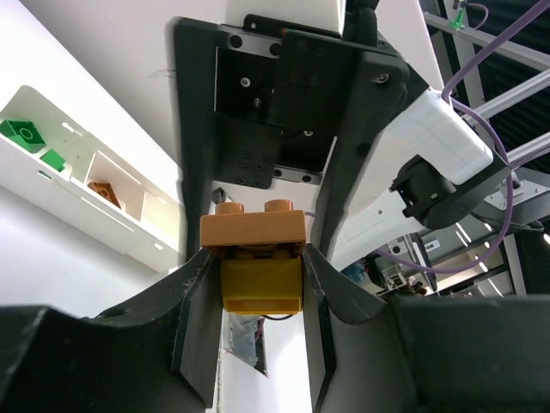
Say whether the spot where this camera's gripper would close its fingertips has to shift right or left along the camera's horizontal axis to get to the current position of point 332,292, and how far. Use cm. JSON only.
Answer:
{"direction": "right", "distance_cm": 2.1}

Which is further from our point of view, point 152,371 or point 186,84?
point 186,84

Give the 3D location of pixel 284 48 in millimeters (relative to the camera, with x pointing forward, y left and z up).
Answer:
(158, -3, 75)

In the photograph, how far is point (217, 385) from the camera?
47.4 cm

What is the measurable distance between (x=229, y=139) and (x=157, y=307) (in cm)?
13.6

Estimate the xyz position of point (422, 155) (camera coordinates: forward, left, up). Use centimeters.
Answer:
(36.9, -15.8, 5.7)

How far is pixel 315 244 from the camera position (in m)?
0.177

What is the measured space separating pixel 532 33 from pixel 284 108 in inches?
130.64

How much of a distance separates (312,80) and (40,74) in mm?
478

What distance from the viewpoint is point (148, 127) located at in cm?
70.4

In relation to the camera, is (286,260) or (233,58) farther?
(233,58)

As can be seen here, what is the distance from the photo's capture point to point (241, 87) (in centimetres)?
18.2

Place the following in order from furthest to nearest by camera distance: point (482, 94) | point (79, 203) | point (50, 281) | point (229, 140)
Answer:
point (482, 94)
point (79, 203)
point (50, 281)
point (229, 140)

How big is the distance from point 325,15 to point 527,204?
0.836 metres

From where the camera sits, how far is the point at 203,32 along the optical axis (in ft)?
0.481

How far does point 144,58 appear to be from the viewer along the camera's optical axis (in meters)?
0.623

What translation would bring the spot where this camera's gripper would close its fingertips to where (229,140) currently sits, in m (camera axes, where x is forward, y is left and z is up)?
(0.050, 0.022, 0.058)

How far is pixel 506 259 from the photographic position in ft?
15.225

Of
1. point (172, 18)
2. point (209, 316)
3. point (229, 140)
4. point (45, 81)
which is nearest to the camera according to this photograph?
point (209, 316)

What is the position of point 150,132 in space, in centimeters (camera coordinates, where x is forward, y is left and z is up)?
(71.2, 27.1, 15.7)

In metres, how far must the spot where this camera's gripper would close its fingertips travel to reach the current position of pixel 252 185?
0.080

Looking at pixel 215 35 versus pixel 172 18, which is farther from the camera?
pixel 172 18

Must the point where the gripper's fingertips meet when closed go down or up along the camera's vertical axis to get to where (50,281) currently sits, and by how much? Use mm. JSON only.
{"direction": "down", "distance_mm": 56}

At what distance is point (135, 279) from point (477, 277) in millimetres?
5726

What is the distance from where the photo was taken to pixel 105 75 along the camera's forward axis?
631 millimetres

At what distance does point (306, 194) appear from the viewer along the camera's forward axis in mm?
860

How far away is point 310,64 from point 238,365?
50.2cm
